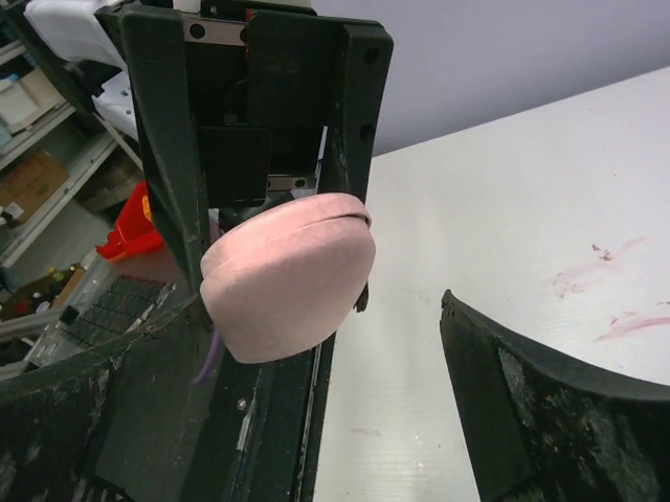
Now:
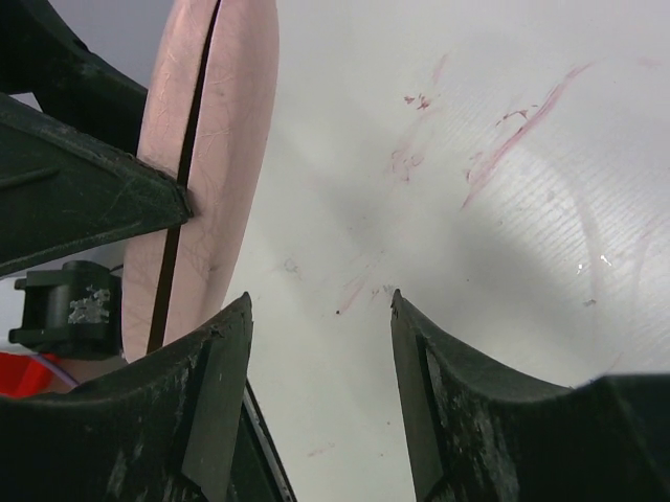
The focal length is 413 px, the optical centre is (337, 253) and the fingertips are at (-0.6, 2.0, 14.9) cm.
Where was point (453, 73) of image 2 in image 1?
[642, 252]
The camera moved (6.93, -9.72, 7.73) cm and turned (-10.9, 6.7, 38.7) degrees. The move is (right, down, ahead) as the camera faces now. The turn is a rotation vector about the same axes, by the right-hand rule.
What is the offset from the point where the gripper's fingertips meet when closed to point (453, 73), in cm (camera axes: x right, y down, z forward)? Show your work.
Match in image 1: (642, 252)
Lens distortion: small
Corrected for the turn = (642, 252) rotated by (10.9, -6.7, -38.7) degrees = (501, 6)
Parallax in y = 6 − 73 = -67 px
Pixels from centre = 6 − 253 = -247 px
Depth = (focal length × move down − pixels from centre × move ahead) ÷ parallax = (413 × (-9.72) − (-247) × 7.73) ÷ (-67) = (-4014.36 − (-1909.31)) ÷ (-67) = -2105.05 ÷ (-67) = 31.4 cm
Right of the camera ≈ 8.9 cm
Down from the camera ≈ -13.8 cm
From the fingertips = (right, down, depth) − fingertips = (8.9, -13.8, 31.4) − (-0.6, 2.0, 14.9) = (9.5, -15.8, 16.5) cm
Between the fingers? no
